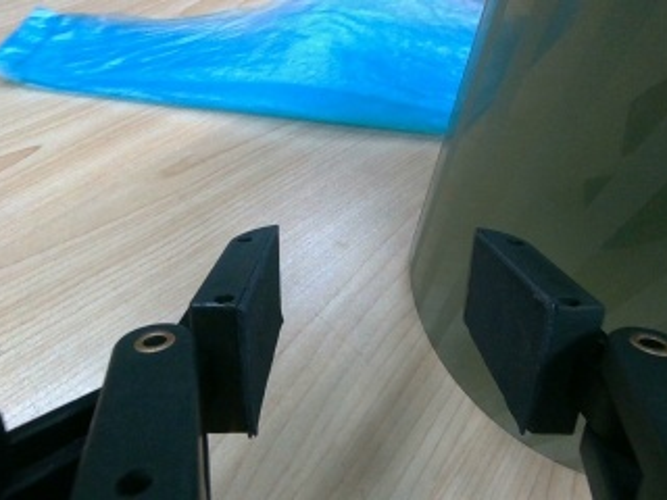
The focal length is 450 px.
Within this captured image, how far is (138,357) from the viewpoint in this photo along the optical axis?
0.07 m

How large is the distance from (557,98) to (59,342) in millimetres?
184

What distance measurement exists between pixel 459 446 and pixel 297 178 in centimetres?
14.4

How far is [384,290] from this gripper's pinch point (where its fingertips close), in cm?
9.0

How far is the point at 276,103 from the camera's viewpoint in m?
0.26

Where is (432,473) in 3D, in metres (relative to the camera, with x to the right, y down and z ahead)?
(0.036, 0.080, 0.162)

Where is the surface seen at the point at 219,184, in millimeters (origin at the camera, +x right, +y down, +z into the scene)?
(-56, -33, 224)

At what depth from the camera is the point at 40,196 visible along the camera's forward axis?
8.14 inches

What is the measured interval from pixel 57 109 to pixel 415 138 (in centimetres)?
19.6

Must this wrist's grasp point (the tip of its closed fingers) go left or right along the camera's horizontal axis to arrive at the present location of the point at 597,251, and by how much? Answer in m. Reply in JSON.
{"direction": "right", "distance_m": 0.047}

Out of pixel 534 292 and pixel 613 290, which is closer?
pixel 534 292

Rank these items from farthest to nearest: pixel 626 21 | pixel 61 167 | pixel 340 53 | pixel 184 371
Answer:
pixel 340 53
pixel 61 167
pixel 626 21
pixel 184 371

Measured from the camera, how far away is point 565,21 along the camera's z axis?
0.10 metres

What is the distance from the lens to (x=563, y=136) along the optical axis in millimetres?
111

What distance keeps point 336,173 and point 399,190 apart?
3.4 centimetres

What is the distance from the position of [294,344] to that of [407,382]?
0.05 meters

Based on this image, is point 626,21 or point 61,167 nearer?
point 626,21

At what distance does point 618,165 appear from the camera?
104 millimetres

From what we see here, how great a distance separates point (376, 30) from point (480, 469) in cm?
27.3

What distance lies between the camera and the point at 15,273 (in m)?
0.18

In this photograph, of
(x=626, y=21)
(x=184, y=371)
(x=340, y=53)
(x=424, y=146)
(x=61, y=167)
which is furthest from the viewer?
(x=340, y=53)

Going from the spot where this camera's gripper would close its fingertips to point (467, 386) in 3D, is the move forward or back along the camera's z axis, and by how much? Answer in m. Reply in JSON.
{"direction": "forward", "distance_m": 0.064}

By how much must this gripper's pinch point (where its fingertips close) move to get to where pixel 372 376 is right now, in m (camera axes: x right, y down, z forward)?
(0.006, 0.042, 0.065)

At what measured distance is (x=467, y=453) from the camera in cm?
16.7

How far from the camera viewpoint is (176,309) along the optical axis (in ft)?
0.60

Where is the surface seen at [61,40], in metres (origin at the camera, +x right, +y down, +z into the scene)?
(-0.162, -0.125, 0.268)

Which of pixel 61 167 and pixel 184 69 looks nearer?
pixel 61 167
